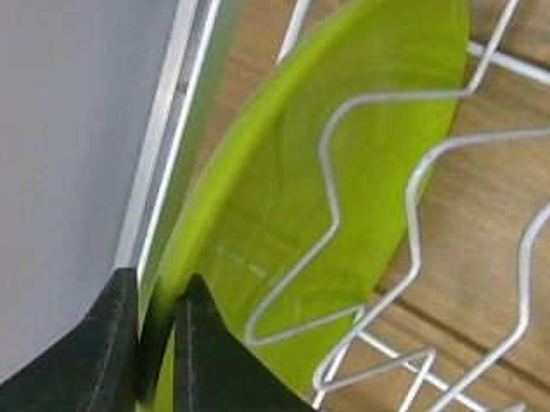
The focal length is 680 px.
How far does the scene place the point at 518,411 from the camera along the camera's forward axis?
25.6 cm

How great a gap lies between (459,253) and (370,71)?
0.322ft

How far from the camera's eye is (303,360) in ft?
0.763

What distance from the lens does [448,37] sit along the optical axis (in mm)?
203

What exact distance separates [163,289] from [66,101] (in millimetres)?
191

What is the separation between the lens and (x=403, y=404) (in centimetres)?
27.7

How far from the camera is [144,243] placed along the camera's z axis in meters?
0.362

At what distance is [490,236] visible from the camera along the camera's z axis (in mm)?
247

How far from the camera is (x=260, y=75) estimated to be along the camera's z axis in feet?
0.902

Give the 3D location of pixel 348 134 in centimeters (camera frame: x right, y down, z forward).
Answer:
(2.0, -2.0, 19.2)

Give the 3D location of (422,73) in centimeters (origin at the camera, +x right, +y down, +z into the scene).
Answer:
(4.3, -3.9, 20.4)

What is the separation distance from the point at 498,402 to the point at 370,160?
0.371 ft

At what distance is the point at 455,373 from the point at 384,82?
129 millimetres

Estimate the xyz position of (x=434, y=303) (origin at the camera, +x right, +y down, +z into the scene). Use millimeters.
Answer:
(59, 37, 263)

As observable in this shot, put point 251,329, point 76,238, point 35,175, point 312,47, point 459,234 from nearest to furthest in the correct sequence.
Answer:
1. point 312,47
2. point 251,329
3. point 459,234
4. point 35,175
5. point 76,238

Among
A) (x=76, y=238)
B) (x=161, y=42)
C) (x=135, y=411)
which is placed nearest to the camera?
(x=135, y=411)

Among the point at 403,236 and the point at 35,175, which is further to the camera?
the point at 35,175

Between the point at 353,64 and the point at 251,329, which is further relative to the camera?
the point at 251,329

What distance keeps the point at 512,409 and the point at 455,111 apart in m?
0.110

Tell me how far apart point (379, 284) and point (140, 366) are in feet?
0.519

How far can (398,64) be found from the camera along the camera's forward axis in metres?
0.191

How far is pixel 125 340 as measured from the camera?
0.103 meters
